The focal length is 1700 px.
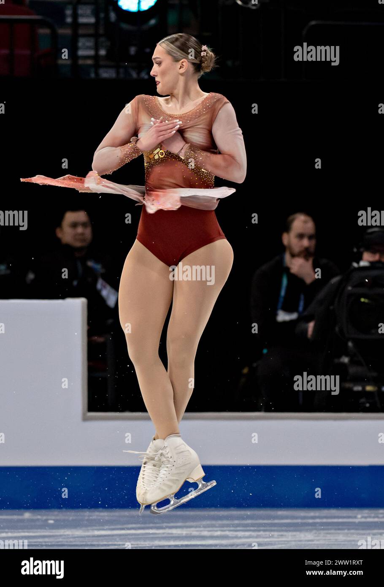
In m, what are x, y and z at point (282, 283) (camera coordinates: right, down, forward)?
(0.38, -0.04, 7.16)

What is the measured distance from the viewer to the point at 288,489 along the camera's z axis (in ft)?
19.5

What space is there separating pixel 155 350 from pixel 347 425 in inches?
54.5

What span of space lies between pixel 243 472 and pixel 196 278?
4.28 feet

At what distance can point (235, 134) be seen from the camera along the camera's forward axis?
482cm

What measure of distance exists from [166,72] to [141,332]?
751mm

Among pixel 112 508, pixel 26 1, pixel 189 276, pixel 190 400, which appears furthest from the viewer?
pixel 26 1

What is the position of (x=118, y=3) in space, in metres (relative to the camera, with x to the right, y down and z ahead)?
(-0.29, -1.16, 6.80)

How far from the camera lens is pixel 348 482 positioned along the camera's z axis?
235 inches

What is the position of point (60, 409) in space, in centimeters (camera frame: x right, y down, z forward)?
(-46, 41, 604)

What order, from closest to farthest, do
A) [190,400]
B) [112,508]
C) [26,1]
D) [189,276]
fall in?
[189,276] → [112,508] → [190,400] → [26,1]

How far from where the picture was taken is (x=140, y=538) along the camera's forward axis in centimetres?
514

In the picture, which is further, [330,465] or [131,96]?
[131,96]

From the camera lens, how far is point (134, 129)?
4.90 m

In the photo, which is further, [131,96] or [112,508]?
[131,96]

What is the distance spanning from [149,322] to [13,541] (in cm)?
89

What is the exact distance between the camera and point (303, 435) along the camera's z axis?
6.00 meters

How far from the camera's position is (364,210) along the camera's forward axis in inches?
330

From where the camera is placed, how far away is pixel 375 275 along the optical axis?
684 cm

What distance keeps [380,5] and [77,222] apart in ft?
9.89

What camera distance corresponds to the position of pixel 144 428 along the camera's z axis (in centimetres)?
587

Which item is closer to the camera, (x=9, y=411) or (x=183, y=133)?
(x=183, y=133)

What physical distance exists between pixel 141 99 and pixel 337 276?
2459 millimetres
